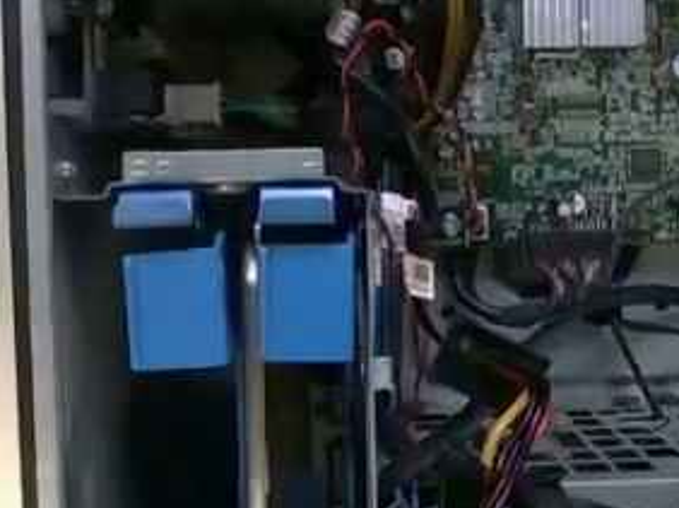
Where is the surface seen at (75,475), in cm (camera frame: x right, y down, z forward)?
(-6.2, 5.2, 22.5)

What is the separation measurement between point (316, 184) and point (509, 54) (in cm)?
15.8

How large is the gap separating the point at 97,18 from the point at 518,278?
0.194 m

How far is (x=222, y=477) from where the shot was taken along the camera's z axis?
0.315m

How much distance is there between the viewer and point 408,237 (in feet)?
1.014

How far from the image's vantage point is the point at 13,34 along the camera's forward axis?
197 mm

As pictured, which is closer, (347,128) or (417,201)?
(347,128)

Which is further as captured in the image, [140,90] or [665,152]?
[665,152]

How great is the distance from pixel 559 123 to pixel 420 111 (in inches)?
2.97

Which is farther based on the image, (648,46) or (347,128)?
(648,46)

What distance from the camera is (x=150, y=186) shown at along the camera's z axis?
210 mm

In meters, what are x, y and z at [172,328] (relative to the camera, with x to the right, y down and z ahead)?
(-0.037, 0.016, 0.211)

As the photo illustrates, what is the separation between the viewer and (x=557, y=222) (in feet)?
1.141

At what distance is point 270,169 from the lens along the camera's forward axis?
210 millimetres

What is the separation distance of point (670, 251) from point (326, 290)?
196 mm

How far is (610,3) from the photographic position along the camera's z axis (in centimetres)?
33.8

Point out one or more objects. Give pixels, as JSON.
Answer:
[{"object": "disk", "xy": [292, 463]}]

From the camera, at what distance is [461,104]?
0.343m
